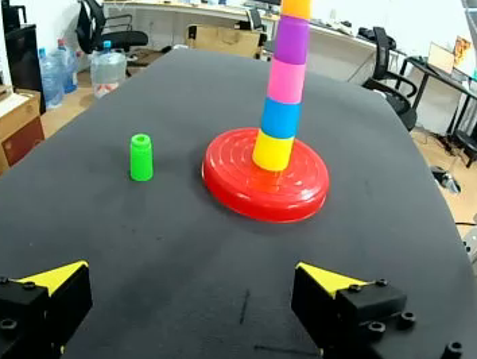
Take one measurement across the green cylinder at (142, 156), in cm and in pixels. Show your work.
Actual span: about 5.7 cm
Opposite edges: (142, 134), (142, 180)
Span in pixels = 180 - 134 = 46 px
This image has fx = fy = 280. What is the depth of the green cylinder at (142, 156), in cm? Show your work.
Distance from the camera = focal length * actual span / span in pixels = 280 * 5.7 / 46 = 34.7 cm
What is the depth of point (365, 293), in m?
0.069
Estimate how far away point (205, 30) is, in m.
1.855
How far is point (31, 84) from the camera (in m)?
1.706
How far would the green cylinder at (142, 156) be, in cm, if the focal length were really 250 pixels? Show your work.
Distance from the camera = focal length * actual span / span in pixels = 250 * 5.7 / 46 = 31.0 cm
